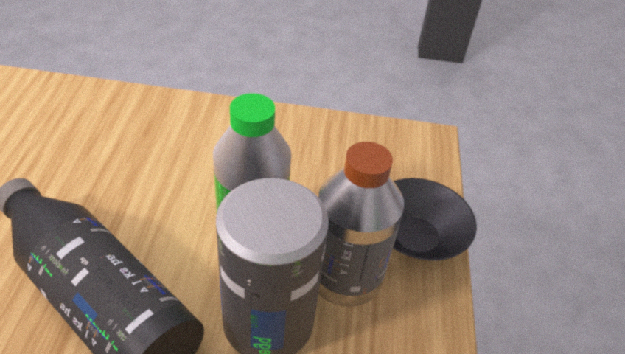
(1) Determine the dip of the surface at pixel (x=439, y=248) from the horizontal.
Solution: About 43°.
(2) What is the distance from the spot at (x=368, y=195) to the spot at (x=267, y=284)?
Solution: About 0.088 metres.
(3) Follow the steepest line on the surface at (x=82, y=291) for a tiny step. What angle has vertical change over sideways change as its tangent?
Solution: About 32°.
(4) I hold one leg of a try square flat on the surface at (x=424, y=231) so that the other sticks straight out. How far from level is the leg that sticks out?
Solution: About 90°.
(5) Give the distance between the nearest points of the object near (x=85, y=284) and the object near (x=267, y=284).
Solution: About 0.015 metres.
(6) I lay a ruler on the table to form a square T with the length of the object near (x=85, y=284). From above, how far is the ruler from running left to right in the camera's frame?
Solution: About 51°.
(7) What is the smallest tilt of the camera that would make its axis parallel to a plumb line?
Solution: About 45°.
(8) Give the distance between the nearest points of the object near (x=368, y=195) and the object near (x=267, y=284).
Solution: About 0.012 metres.
